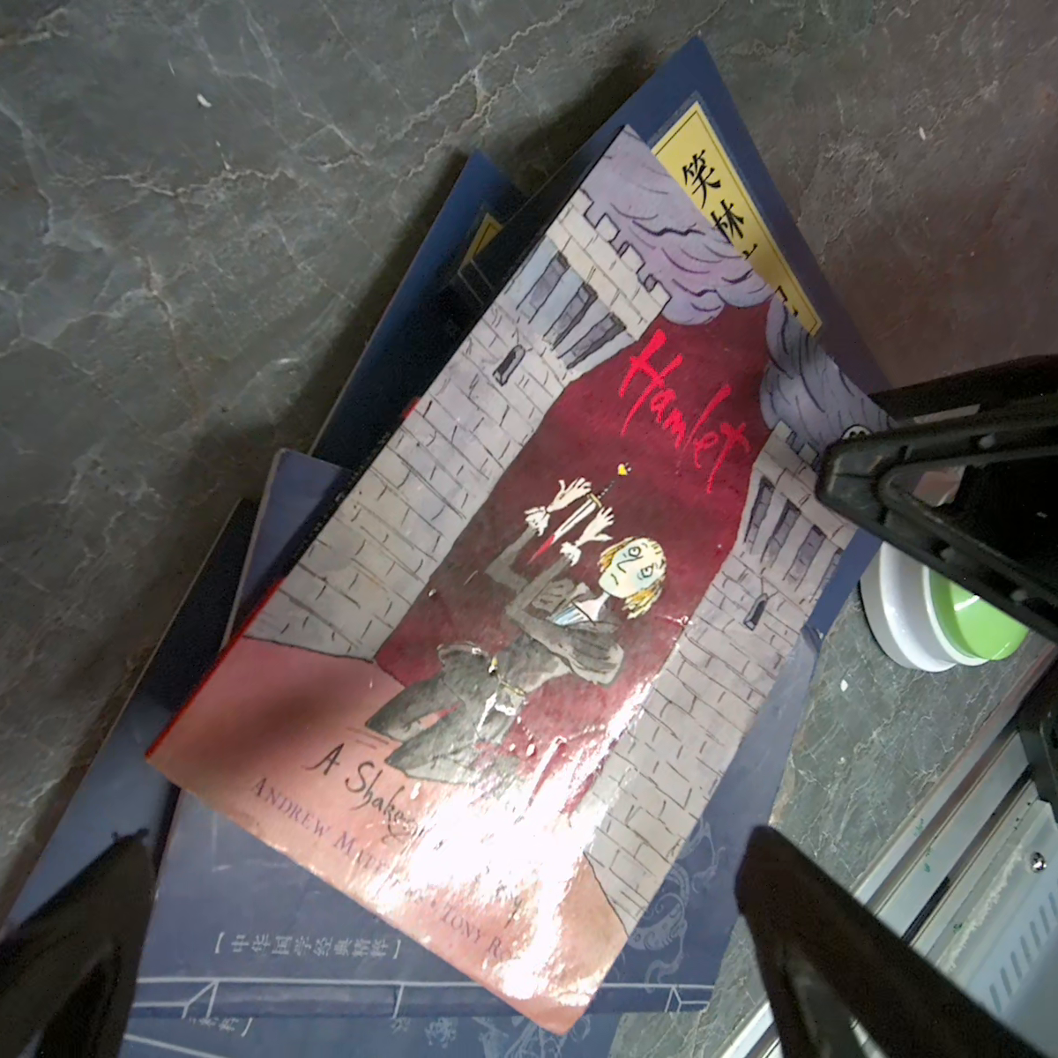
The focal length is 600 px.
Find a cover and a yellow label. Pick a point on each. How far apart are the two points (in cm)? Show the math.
Cover: at (467, 721), depth ~ 15.5 cm
Yellow label: at (691, 156), depth ~ 20.6 cm
Gap across the image ~ 18.6 cm
Depth gap = 20.6 - 15.5 = 5.1 cm
Distance = sqrt(gap across the image**2 + depth gap**2) = sqrt(18.6**2 + 5.1**2) = 19.3 cm
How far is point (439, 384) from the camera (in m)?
0.151
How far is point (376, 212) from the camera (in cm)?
18.3
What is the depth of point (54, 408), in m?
0.149
